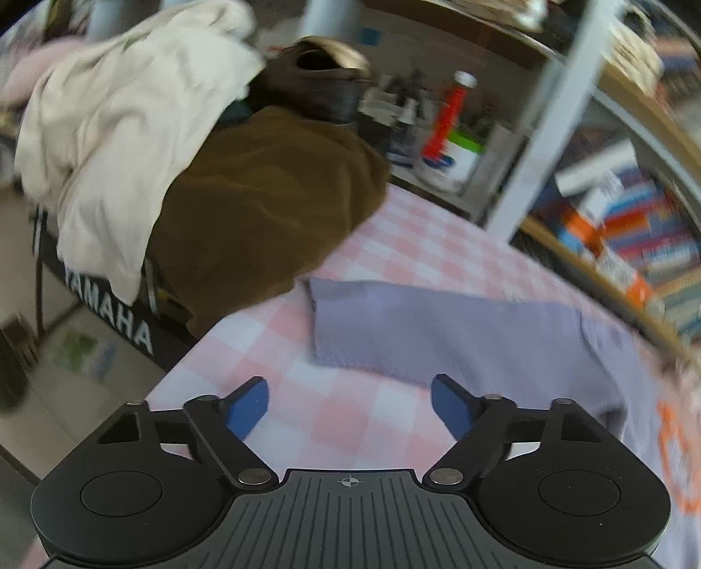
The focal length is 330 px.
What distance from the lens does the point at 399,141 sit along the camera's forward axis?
1.583 ft

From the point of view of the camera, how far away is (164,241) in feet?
0.568

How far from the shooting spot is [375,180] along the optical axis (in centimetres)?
27.2

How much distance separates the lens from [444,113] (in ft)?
1.216

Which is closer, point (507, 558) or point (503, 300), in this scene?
point (507, 558)

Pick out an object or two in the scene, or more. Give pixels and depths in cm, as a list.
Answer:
- lilac sleeve (438, 324): 19.7 cm
- Yamaha keyboard (109, 306): 60.3 cm

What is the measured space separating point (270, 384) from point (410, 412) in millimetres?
64

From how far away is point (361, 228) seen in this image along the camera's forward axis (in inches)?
9.75

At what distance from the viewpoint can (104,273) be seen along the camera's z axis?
196mm

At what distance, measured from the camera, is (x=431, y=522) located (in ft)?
0.154

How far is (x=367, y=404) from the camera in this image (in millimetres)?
140

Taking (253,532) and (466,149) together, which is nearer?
(253,532)

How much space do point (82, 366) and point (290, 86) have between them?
3.349 feet

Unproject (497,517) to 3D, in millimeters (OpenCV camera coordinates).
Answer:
(26, 39, 45)

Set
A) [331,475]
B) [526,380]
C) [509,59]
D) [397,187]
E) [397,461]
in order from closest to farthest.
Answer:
1. [331,475]
2. [397,461]
3. [526,380]
4. [397,187]
5. [509,59]

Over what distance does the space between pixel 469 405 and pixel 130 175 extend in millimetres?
229

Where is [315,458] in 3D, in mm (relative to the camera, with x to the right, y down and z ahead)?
(-14, 60, 114)

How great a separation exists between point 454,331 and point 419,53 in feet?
2.067
